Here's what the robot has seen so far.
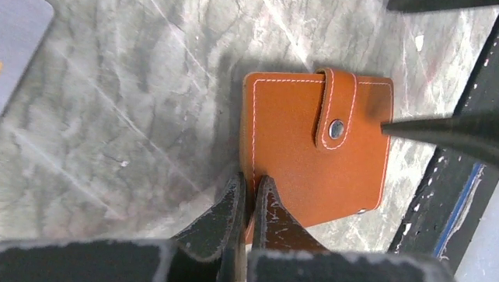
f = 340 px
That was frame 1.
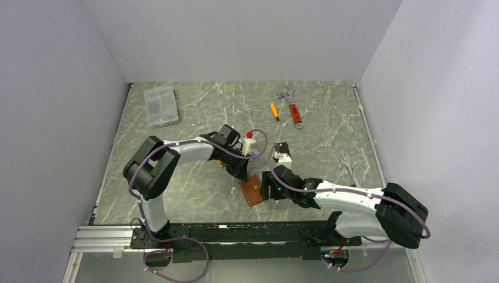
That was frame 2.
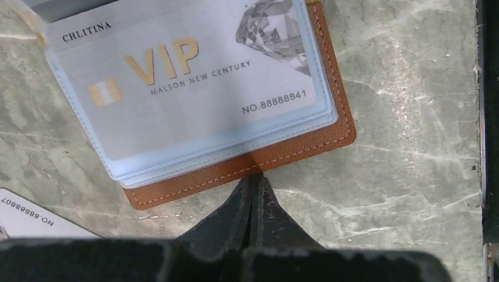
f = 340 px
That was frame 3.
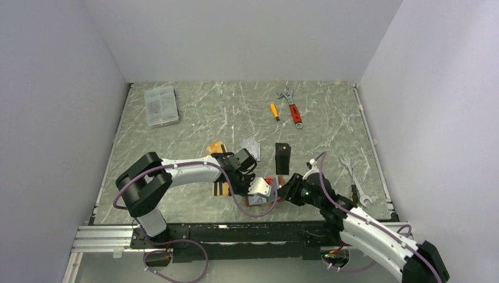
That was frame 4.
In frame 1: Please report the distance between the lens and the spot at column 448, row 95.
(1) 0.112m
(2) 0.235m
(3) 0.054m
2
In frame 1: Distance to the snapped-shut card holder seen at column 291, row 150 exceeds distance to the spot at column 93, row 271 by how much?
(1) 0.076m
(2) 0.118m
2
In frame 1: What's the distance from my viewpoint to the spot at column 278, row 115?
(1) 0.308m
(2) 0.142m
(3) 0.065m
2
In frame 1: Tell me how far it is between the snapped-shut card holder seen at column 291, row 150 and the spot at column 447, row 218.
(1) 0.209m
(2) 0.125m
1
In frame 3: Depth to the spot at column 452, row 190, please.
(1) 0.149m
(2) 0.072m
1
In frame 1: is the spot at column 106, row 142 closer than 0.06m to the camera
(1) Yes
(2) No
2
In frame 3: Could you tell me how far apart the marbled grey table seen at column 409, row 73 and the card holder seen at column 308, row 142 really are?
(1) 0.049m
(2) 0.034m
1
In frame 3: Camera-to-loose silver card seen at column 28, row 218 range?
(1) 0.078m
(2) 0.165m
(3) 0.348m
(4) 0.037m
2
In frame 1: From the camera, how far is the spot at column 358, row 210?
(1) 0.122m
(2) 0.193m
2
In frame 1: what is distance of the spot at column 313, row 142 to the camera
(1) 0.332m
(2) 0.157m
2
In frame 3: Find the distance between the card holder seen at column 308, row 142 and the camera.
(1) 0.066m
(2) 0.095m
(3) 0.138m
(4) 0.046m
3
